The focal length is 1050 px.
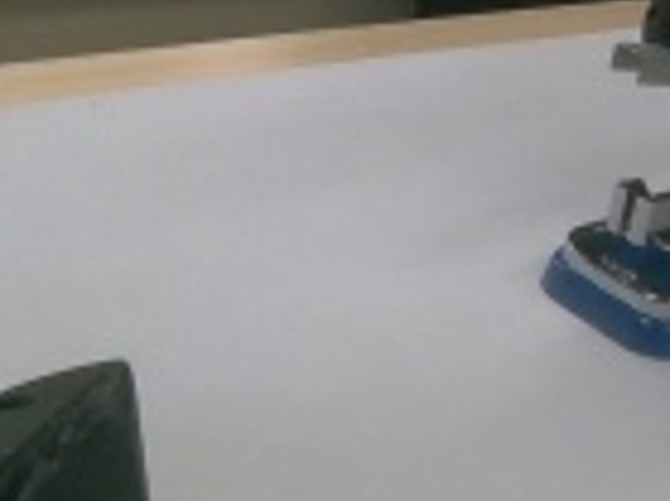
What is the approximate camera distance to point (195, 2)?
63.02 inches

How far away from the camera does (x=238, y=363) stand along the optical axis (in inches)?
11.04

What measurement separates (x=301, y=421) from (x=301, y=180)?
0.14m

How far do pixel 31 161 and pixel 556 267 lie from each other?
183 mm

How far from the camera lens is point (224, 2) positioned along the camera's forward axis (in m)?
1.62

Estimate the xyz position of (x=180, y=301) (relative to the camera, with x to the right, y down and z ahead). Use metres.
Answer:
(-0.042, 0.015, 0.306)

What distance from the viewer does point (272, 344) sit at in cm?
29.0

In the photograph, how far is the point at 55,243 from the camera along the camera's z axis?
331 millimetres

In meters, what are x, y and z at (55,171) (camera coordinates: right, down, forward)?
(-0.090, -0.025, 0.374)

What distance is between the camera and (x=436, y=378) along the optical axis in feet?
0.91

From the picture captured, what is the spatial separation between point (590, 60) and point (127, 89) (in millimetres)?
228

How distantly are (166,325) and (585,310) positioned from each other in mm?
119

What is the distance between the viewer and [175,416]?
261mm

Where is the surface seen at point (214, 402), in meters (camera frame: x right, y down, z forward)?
(-0.029, 0.038, 0.266)

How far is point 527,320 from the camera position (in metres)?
0.30

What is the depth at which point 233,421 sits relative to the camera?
25.9 centimetres
